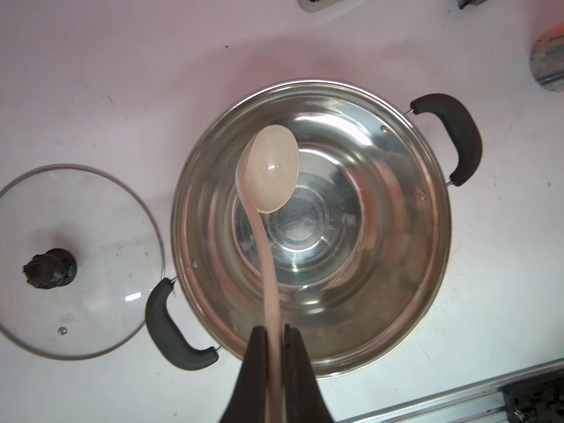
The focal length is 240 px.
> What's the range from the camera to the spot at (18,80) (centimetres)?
30.1 centimetres.
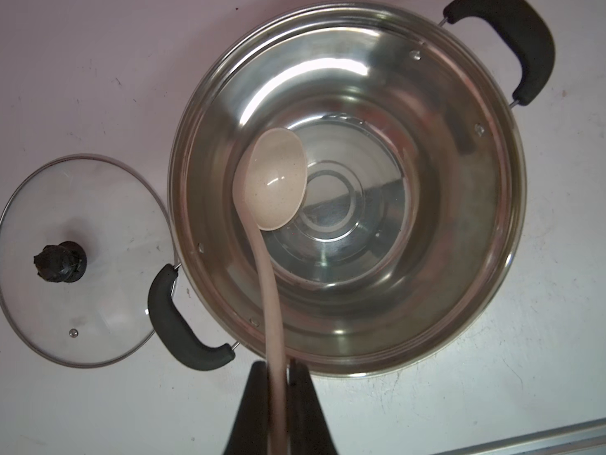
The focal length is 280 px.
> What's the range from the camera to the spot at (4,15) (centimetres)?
33.0 centimetres.
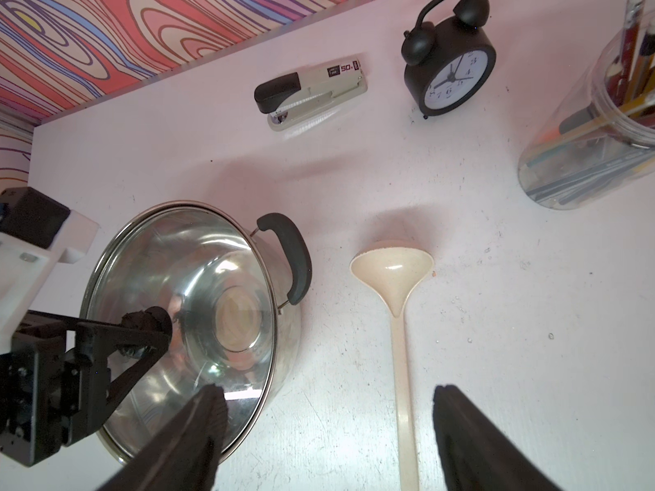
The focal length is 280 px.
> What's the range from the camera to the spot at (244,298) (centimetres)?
40.3 centimetres.
